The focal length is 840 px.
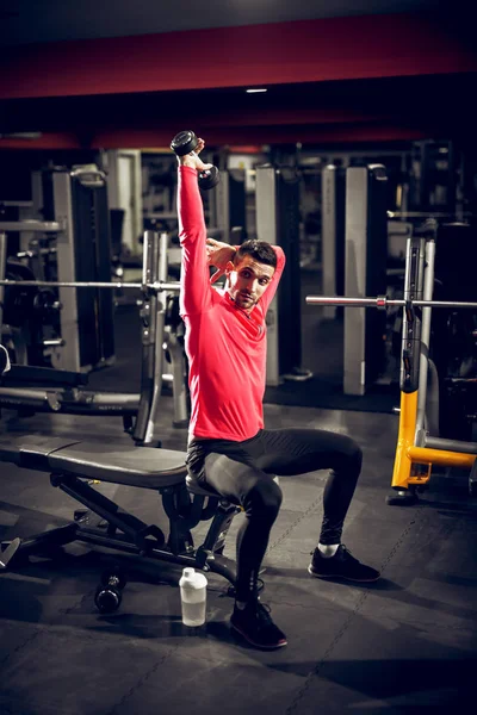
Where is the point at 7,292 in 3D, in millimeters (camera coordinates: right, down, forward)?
(-1413, -398, 5168)

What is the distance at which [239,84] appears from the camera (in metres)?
3.83

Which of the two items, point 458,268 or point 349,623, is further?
point 458,268

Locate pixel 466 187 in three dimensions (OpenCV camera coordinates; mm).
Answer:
(2283, -1699, 8438)

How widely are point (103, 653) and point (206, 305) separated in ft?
3.32

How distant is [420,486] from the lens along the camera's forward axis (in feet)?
11.9

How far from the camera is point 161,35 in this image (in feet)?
13.0

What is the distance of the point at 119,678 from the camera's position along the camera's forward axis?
2205mm

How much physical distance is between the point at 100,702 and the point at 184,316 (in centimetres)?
105

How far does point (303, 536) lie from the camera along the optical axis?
3182mm

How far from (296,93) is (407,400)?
71.2 inches

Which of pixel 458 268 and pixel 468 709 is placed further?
pixel 458 268

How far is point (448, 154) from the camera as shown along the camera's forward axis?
8.80m

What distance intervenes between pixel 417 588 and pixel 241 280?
3.81ft

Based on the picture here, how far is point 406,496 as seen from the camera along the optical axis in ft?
11.6

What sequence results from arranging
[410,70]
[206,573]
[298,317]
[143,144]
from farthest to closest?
[143,144] → [298,317] → [410,70] → [206,573]

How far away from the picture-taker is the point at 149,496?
11.9 feet

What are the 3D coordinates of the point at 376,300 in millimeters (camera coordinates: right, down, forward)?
(544, -224, 3332)

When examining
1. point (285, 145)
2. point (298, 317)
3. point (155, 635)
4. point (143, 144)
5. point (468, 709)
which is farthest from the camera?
point (285, 145)

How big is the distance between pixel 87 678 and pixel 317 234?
37.8 ft

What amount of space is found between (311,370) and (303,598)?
358cm

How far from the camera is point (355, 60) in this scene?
3617 millimetres

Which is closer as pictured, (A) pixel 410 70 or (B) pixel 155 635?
(B) pixel 155 635
